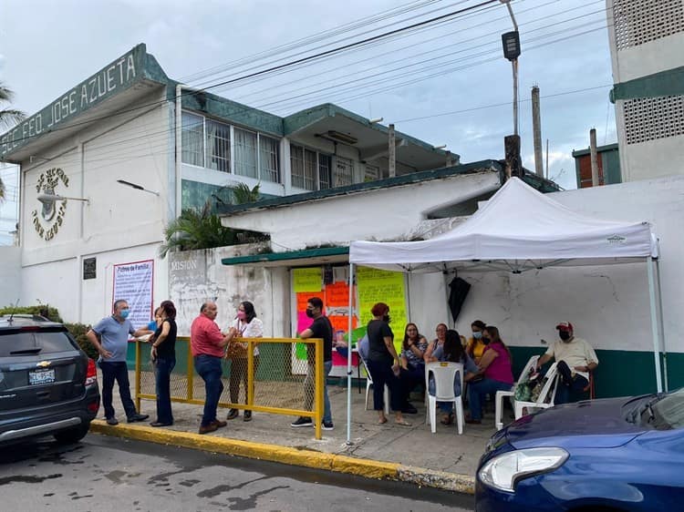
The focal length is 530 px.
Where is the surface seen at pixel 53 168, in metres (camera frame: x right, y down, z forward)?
(-9.68, -2.92, 17.75)

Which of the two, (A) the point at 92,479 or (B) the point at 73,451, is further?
(B) the point at 73,451

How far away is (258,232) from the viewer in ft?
38.4

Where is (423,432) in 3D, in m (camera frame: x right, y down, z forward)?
(1.03, 2.23, 6.69)

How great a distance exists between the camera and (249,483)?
5.30 m

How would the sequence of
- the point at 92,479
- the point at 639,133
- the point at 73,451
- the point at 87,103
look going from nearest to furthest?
the point at 92,479, the point at 73,451, the point at 639,133, the point at 87,103

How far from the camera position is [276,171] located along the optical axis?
53.1 ft

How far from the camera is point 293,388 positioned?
6871 mm

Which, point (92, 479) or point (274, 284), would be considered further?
point (274, 284)

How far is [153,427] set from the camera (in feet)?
24.1

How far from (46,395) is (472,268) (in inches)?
234

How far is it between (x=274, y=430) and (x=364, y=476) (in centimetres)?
189

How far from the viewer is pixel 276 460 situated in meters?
6.05

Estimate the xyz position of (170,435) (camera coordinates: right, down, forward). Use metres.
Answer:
(-2.25, 2.35, 6.94)

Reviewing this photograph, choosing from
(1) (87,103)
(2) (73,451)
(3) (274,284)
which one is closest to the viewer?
(2) (73,451)

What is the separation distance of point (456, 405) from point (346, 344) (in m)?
3.43

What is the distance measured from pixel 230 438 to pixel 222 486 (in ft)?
4.77

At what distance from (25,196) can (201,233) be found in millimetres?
10740

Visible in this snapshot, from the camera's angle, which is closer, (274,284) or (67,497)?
(67,497)

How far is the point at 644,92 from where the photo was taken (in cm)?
853

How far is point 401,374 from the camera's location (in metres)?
7.47

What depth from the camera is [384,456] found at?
5.75 metres

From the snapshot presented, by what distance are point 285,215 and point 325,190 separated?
116cm
